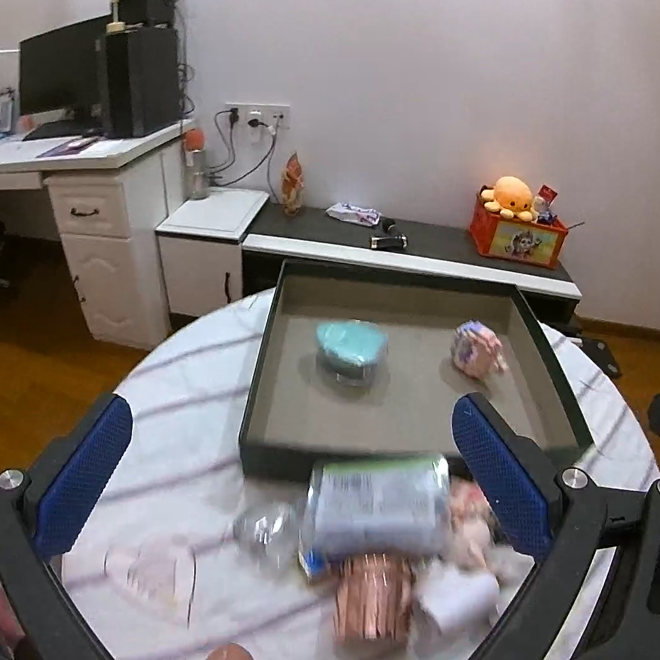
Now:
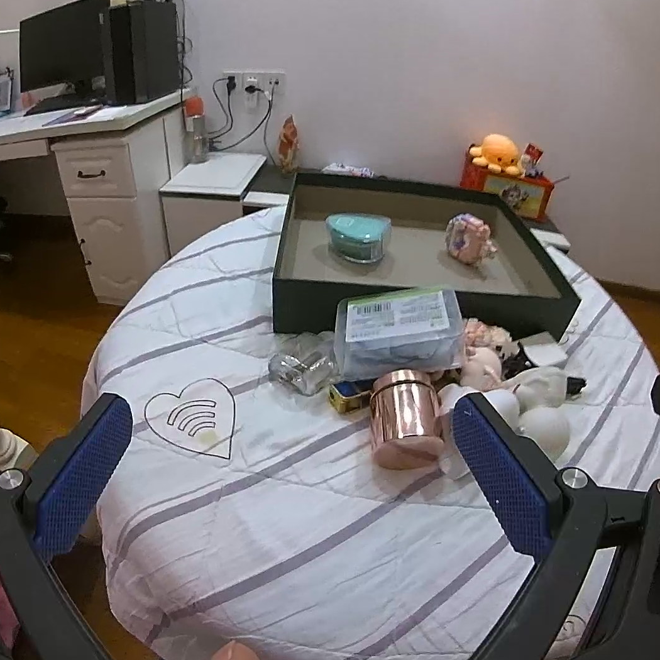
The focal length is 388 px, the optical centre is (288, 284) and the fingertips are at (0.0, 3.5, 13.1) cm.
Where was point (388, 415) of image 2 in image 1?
[354, 602]
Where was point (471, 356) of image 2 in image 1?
[457, 530]
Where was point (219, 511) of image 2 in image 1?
out of view
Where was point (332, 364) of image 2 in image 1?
[301, 533]
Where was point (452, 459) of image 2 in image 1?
[419, 630]
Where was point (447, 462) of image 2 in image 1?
[413, 634]
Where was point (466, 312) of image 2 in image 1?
[460, 469]
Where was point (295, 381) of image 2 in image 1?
[259, 549]
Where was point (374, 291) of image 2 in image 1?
[355, 458]
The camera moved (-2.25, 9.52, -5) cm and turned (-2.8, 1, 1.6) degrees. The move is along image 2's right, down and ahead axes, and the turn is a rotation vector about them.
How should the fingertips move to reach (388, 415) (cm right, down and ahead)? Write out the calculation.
Match in image 1: (354, 602)
Lens distortion: too large to triangulate
Depth by eye ≈ 22.0 cm
Right of the camera ≈ 6.1 cm
Down from the camera ≈ 7.9 cm
Offset = (right, down, depth) − fingertips = (6.1, 7.9, 22.0) − (0.0, 3.5, 13.1) = (6.1, 4.4, 8.9) cm
Would the fingertips close on that exact spot? no
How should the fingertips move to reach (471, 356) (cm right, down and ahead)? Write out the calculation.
Match in image 1: (457, 530)
Lens distortion: too large to triangulate
Depth by eye ≈ 25.4 cm
Right of the camera ≈ 13.2 cm
Down from the camera ≈ 5.2 cm
Offset = (right, down, depth) − fingertips = (13.2, 5.2, 25.4) − (0.0, 3.5, 13.1) = (13.2, 1.7, 12.3) cm
Would the fingertips close on that exact spot? no
